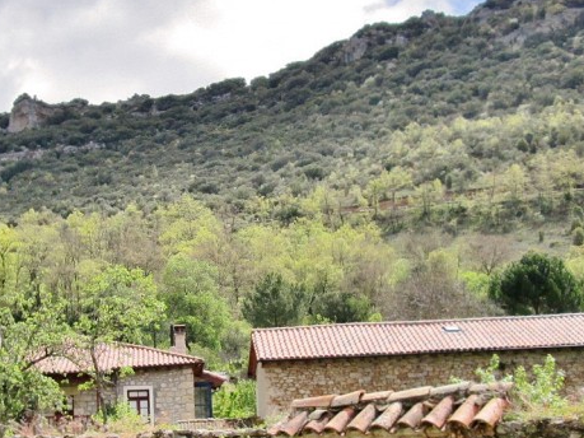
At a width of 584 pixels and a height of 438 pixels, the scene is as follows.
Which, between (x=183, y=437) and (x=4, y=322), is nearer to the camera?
(x=183, y=437)

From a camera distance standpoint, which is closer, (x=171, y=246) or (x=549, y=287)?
(x=549, y=287)

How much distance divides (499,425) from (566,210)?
57.7 m

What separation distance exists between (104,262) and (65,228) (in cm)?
1045

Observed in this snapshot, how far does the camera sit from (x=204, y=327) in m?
50.6

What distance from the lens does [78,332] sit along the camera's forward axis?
22.1 metres

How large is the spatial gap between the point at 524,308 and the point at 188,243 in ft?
81.8

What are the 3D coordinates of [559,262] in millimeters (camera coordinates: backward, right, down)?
(-45354, 12667, 2162)

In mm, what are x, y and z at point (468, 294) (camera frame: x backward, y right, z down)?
(-49002, 9157, 4010)

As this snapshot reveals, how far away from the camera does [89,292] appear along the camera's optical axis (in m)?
22.8

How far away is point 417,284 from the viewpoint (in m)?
51.2

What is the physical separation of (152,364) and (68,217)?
45531 millimetres

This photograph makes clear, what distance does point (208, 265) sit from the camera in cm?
5542

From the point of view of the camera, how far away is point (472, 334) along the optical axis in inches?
1138

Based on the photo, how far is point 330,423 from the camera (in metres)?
7.83

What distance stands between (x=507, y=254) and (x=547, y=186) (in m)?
9.91

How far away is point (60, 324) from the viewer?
21.1 meters

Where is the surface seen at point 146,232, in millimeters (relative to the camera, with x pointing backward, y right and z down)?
(-64643, -10346, 960)

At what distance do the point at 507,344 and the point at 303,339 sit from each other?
6.04m

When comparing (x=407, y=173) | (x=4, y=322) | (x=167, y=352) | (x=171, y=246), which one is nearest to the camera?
(x=4, y=322)

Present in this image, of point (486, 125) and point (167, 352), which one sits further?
point (486, 125)

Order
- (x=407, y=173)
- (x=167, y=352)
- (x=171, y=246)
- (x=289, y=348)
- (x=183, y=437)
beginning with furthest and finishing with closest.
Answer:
1. (x=407, y=173)
2. (x=171, y=246)
3. (x=167, y=352)
4. (x=289, y=348)
5. (x=183, y=437)

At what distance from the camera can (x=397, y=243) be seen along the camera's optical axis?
63.1 m
